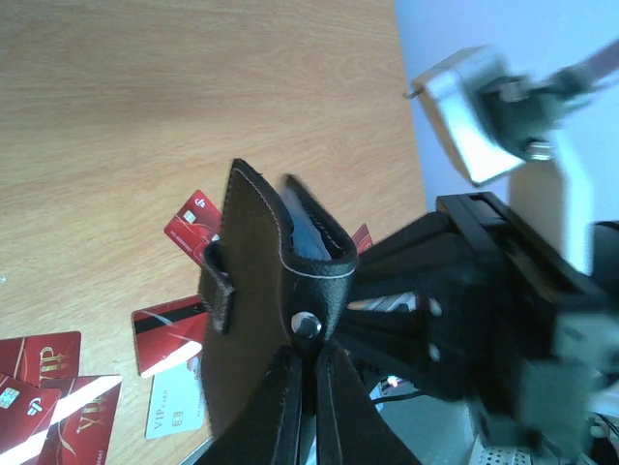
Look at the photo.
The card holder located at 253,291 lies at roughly 11.6 cm from the camera.
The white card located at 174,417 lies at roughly 32.4 cm from the camera.
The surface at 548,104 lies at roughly 10.6 cm from the camera.
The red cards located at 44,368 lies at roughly 25.4 cm from the camera.
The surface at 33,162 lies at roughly 25.3 cm from the camera.
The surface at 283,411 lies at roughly 6.2 cm from the camera.
